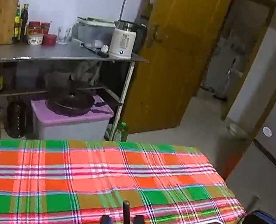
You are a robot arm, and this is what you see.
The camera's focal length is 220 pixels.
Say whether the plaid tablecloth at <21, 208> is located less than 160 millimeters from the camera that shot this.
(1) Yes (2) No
(2)

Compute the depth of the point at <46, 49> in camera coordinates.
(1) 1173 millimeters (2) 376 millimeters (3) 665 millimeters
(1)

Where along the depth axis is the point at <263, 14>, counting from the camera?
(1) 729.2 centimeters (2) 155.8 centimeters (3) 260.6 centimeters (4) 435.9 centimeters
(3)

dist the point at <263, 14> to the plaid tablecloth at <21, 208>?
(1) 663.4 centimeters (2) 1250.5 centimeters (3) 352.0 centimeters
(3)

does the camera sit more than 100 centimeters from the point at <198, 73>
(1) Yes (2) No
(1)

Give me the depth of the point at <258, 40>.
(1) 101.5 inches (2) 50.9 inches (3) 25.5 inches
(1)

